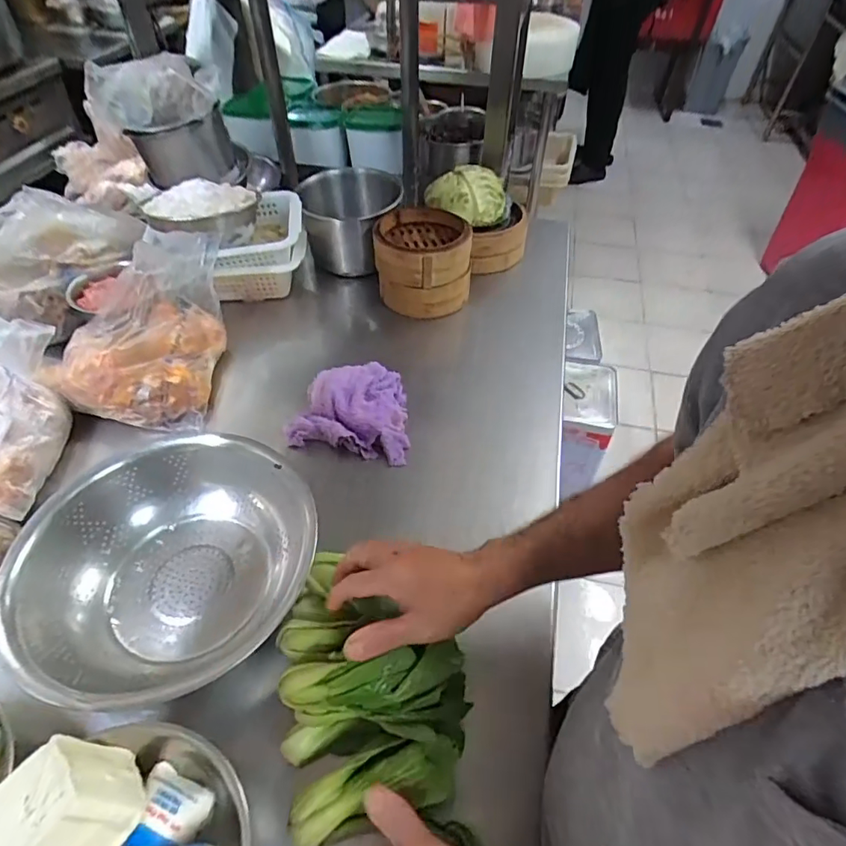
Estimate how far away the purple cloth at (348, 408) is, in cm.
66.1
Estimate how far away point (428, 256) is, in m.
0.757
